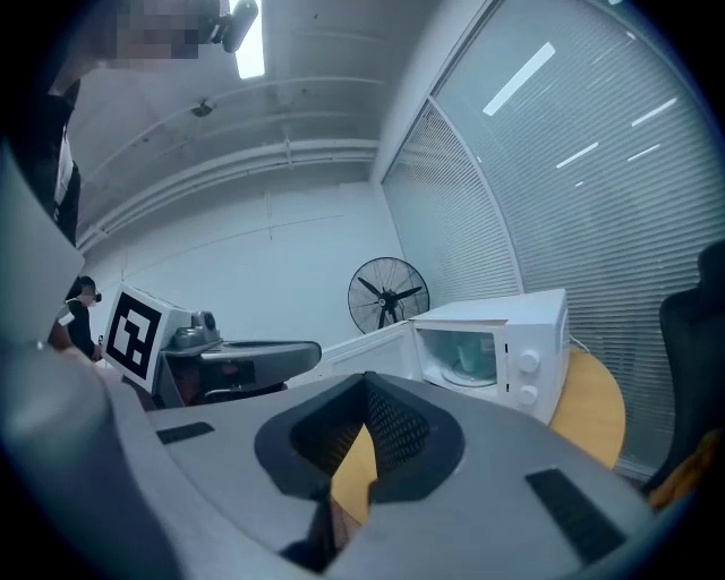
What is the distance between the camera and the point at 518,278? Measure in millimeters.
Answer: About 698 mm.
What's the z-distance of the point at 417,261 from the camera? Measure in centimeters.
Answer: About 155.3 cm.
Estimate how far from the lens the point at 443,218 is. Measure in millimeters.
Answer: About 1123 mm.
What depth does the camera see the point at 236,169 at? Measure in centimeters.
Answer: About 130.0 cm.
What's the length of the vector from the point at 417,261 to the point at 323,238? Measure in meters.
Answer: About 1.038 m.
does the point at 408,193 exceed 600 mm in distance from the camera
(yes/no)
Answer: Yes.
